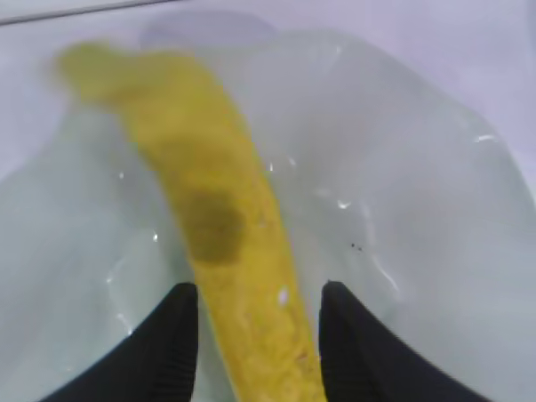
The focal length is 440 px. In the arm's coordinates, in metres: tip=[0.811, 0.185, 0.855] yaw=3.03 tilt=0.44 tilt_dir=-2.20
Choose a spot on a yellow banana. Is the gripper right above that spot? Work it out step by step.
Yellow banana: at (234, 249)
Spot straight below the gripper: (234, 287)
Gap right in the image ≈ 0.000 m
Gap up in the image ≈ 0.013 m
Image right, in the arm's axes = (cos(yaw), sin(yaw)) = (cos(3.03), sin(3.03)) = (-0.994, 0.111)
Image up, in the arm's axes = (-sin(yaw), cos(yaw)) = (-0.111, -0.994)
Move = gap right × image right + gap up × image up = 0.000 × (-0.994, 0.111) + 0.013 × (-0.111, -0.994) = (-0.001, -0.013) m
Target = tip + move = (0.811, 0.185) + (-0.001, -0.013) = (0.810, 0.172) m
Length of the move = √((-0.001)² + (-0.013)²) = 0.013 m
Lined up (within 0.02 m)? 0.013 < 0.02, so yes
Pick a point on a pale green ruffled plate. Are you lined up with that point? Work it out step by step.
Pale green ruffled plate: at (394, 178)
Spot straight below the gripper: (234, 287)
Gap right in the image ≈ 0.082 m
Gap up in the image ≈ 0.042 m
Image right, in the arm's axes = (cos(yaw), sin(yaw)) = (cos(3.03), sin(3.03)) = (-0.994, 0.111)
Image up, in the arm's axes = (-sin(yaw), cos(yaw)) = (-0.111, -0.994)
Move = gap right × image right + gap up × image up = 0.082 × (-0.994, 0.111) + 0.042 × (-0.111, -0.994) = (-0.086, -0.033) m
Target = tip + move = (0.811, 0.185) + (-0.086, -0.033) = (0.725, 0.152) m
Length of the move = √((-0.086)² + (-0.033)²) = 0.092 m
Lined up (within 0.02 m)? 0.092 ≥ 0.02, so no
